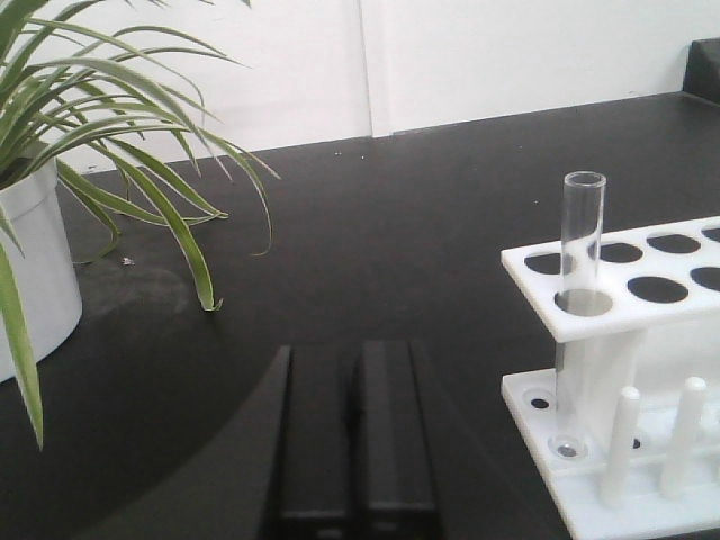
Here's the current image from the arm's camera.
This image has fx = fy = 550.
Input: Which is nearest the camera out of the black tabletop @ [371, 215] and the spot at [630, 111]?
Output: The black tabletop @ [371, 215].
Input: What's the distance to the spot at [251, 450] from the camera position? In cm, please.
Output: 8.0 cm.
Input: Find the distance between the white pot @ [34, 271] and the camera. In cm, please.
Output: 36.7 cm.
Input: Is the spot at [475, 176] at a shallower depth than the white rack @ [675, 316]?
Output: No.
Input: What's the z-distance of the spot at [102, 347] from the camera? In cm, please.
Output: 40.6 cm.
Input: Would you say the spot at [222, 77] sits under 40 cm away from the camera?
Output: No.
